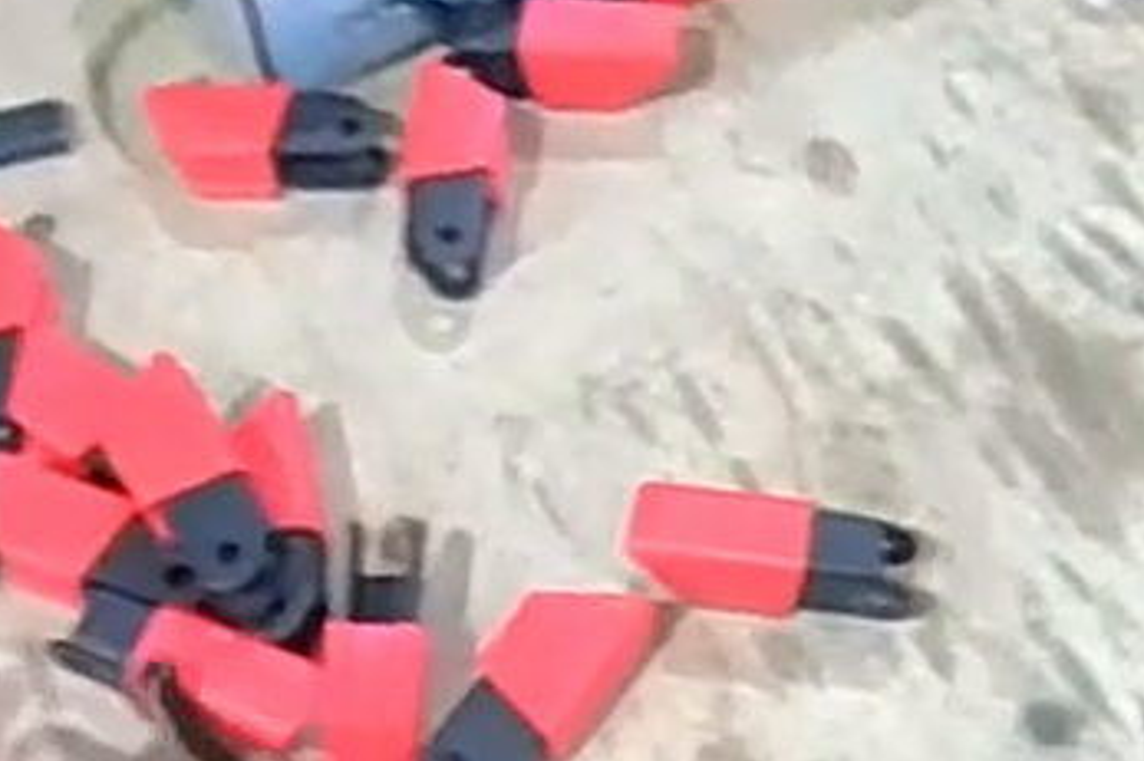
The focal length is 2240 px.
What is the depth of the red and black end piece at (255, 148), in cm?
78.8
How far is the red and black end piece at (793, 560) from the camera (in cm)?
68.1
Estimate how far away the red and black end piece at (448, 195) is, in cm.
77.2
